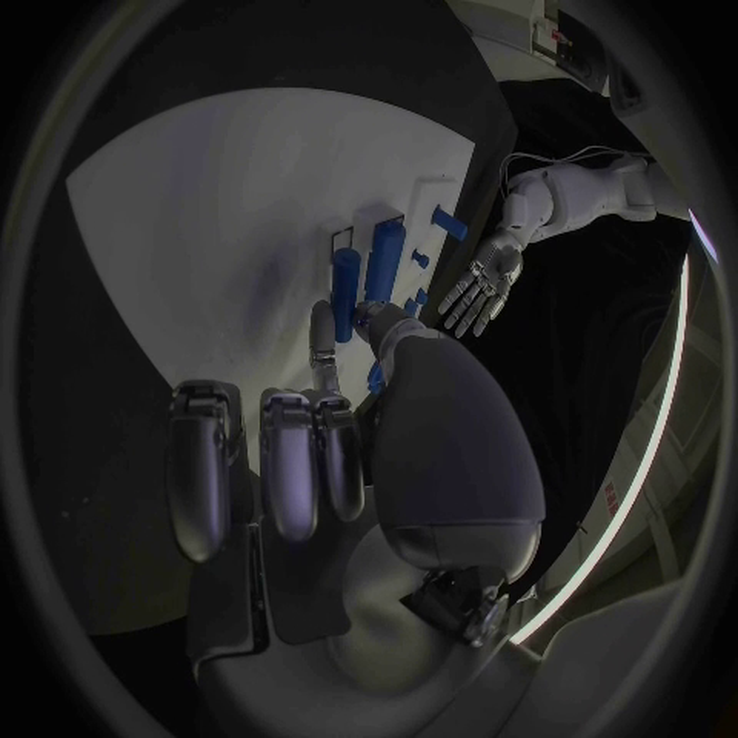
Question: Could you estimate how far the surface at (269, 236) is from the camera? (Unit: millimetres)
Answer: Around 94 mm.

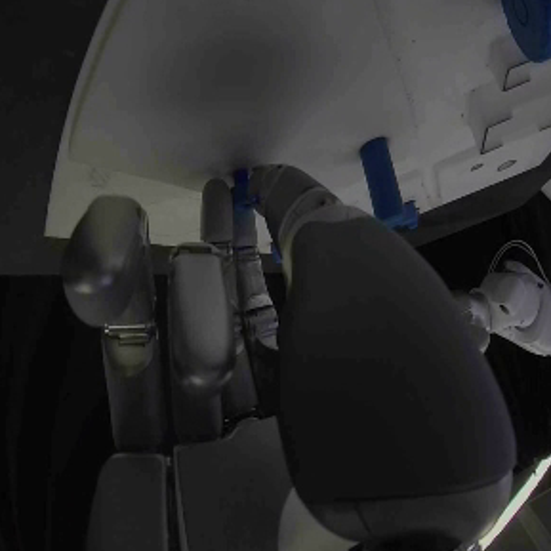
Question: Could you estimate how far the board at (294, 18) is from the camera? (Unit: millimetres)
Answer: Around 58 mm.

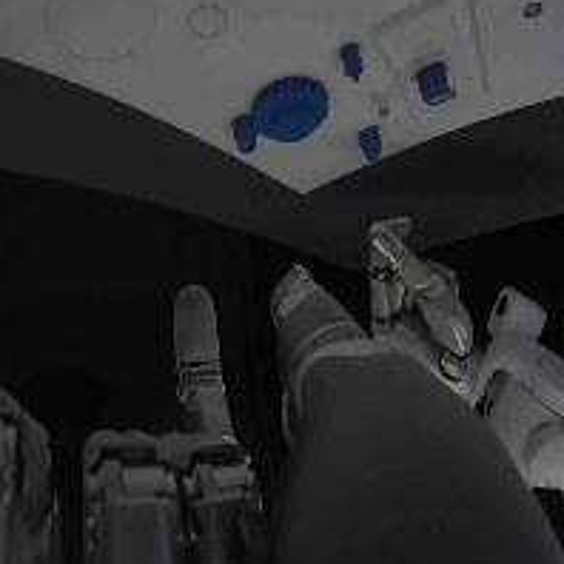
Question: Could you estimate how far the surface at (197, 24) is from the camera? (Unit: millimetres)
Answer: Around 220 mm.

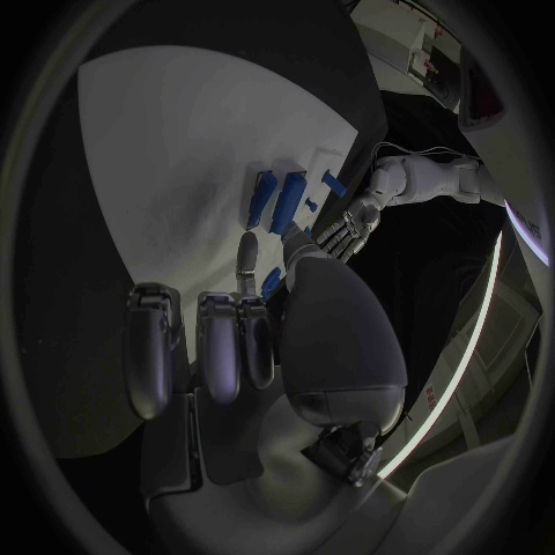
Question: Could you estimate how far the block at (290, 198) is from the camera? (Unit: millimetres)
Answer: Around 160 mm.

